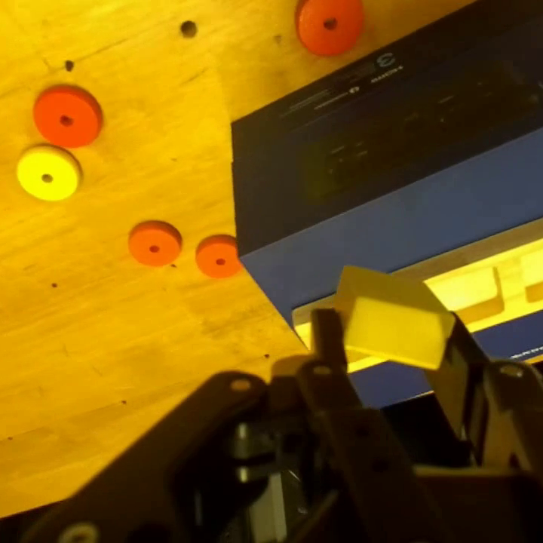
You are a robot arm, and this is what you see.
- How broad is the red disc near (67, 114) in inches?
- ~1.5 inches
